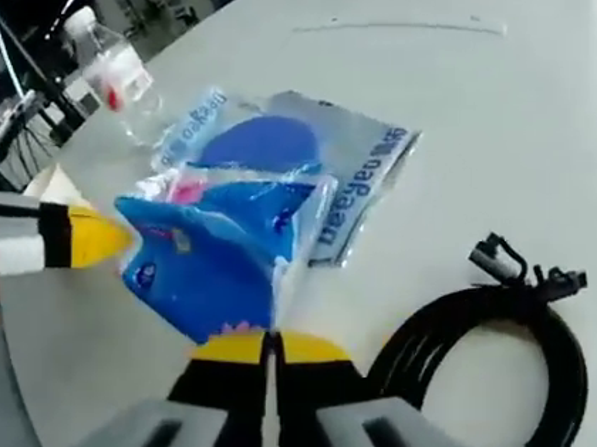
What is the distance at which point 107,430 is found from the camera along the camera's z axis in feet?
0.152

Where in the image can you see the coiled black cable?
(496, 352)

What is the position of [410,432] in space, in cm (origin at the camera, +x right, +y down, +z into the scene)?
(2.8, 5.0, 5.5)

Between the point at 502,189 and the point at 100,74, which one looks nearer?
the point at 502,189

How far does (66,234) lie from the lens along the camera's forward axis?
0.130 metres

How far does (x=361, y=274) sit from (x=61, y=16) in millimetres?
6311

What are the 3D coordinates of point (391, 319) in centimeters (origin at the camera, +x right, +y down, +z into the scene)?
(4.4, 4.5, 13.0)

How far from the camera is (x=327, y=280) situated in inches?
6.01

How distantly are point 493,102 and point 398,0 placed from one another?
0.977ft

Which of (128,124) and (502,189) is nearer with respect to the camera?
(502,189)

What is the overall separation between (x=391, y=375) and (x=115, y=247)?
169 millimetres

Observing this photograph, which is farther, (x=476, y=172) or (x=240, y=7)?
(x=240, y=7)

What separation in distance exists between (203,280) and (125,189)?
0.183 meters

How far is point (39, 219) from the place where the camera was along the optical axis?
125mm

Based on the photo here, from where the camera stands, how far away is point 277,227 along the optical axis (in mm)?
141

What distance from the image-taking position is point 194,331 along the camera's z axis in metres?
0.148

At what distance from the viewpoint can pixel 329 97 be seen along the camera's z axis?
9.58 inches

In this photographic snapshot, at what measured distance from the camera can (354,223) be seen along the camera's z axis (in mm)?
143
